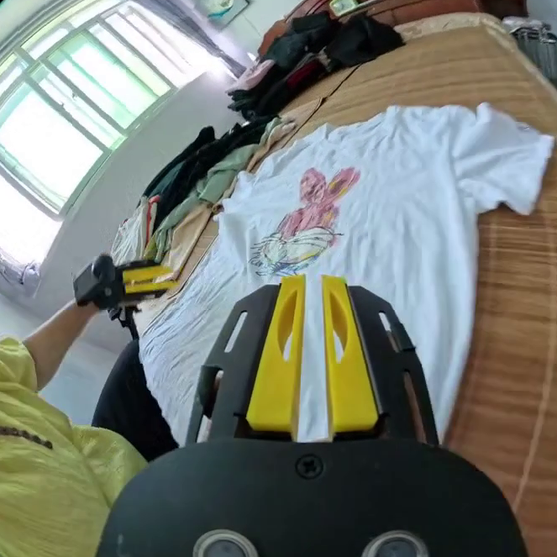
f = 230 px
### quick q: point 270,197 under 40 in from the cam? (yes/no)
Yes.

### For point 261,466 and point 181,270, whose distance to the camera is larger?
Point 181,270 sits farther back.

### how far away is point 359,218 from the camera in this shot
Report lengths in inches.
Approximately 13.3 in.

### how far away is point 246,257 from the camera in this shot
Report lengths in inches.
Somewhere near 18.9 in.

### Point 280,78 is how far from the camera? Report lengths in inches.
43.9 in.

